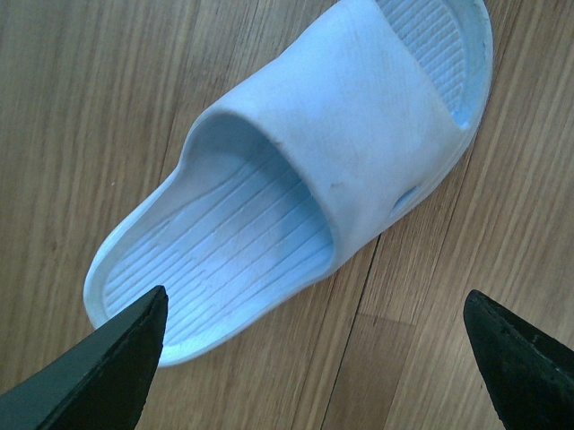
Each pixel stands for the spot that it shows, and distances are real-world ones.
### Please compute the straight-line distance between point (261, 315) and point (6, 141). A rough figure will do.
The estimated distance from point (6, 141) to point (261, 315) is 16 centimeters.

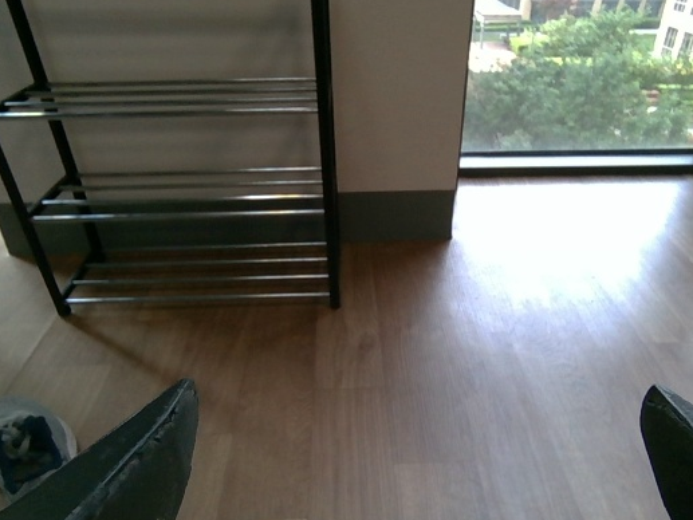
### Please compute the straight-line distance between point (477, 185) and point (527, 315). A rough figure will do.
The estimated distance from point (527, 315) to point (477, 185) is 58 centimeters.

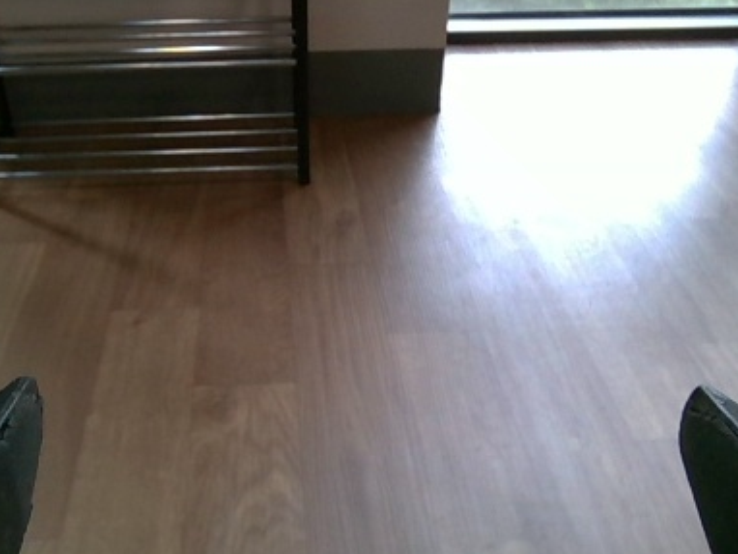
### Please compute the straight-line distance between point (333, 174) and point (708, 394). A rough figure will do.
The estimated distance from point (708, 394) to point (333, 174) is 111 centimeters.

